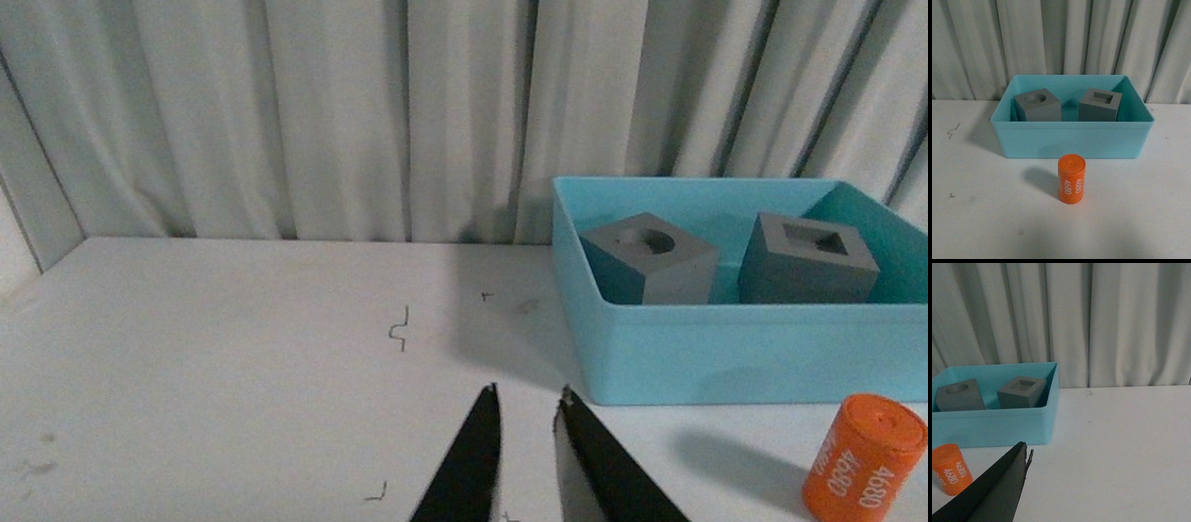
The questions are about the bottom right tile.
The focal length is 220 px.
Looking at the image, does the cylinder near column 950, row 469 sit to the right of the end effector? no
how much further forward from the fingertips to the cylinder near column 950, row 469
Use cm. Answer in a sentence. The along-axis distance from the fingertips to the cylinder near column 950, row 469 works out to 16cm.
